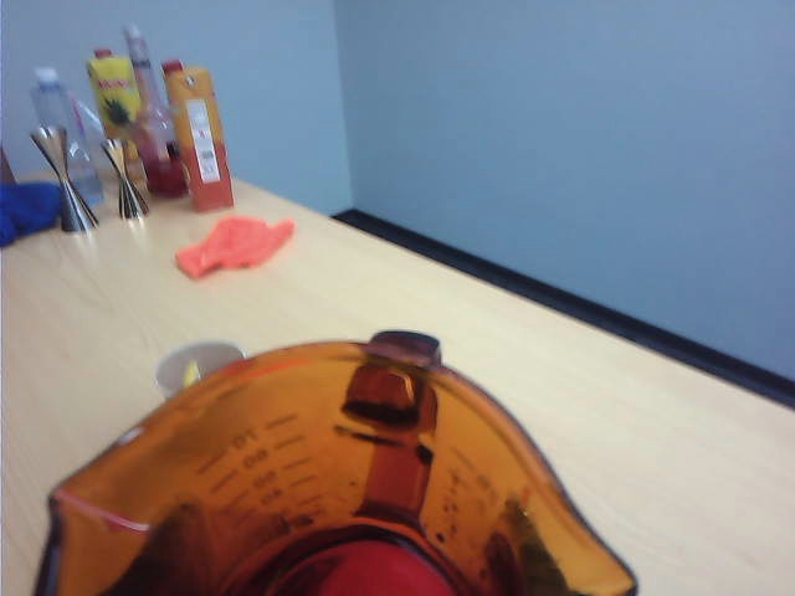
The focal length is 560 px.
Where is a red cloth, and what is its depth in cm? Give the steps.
Pixel: (241, 241)
Opposite edges: (175, 254), (294, 229)
Size in pixels = √((294 - 175)² + (254 - 229)²) = 122 px
Physical size ≈ 18.1 cm
Depth = focal length · physical size / size in pixels = 560 · 18.1 / 122 = 83.1 cm
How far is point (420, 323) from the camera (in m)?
0.687
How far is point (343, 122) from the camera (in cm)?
263.0
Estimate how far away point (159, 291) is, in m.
0.776
